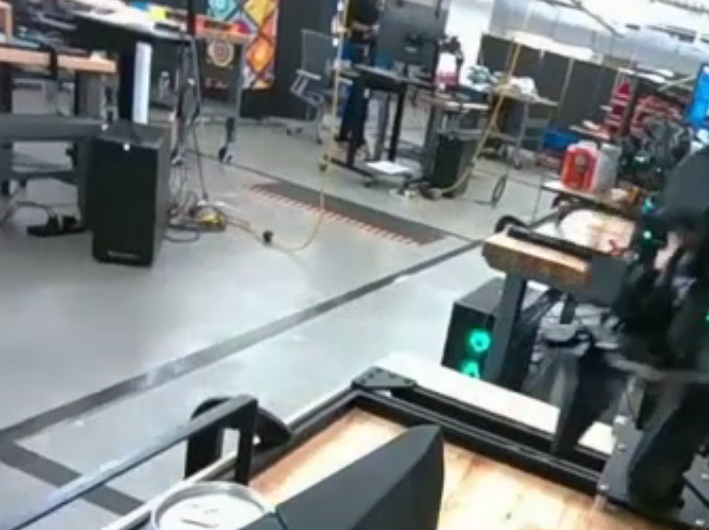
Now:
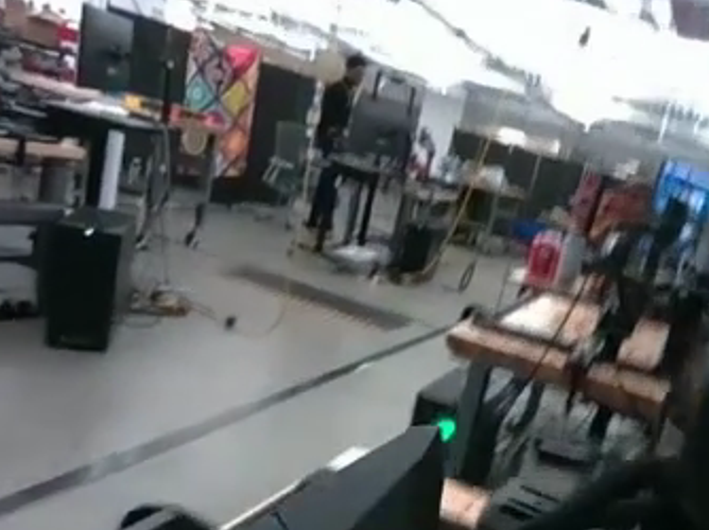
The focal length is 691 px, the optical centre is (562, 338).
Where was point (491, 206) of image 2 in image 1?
[522, 116]
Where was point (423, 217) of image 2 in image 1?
[453, 128]
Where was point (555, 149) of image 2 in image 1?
[587, 53]
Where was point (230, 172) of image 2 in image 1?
[258, 85]
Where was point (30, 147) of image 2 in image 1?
[62, 60]
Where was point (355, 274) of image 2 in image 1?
[387, 188]
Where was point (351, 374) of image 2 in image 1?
[388, 286]
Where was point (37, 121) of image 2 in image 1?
[66, 34]
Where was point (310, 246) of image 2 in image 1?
[342, 161]
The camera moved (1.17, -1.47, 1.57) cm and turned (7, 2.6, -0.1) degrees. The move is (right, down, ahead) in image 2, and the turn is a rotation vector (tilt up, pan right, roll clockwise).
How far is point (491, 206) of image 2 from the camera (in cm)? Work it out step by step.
Match in image 1: (522, 116)
Lens distortion: small
With the camera's turn undone = (522, 116) rotated by (-7, -2.6, 0.1) degrees = (492, 205)
Disparity in x = 492 - 491 = 1 px, too small to triangulate
Depth by eye: about 549.8 cm
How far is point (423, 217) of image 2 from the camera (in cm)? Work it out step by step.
Match in image 1: (453, 128)
Lens distortion: small
With the camera's turn undone = (453, 128) rotated by (-7, -2.6, 0.1) degrees = (425, 216)
Disparity in x = 425 - 423 = 2 px, too small to triangulate
Depth by eye: about 557.6 cm
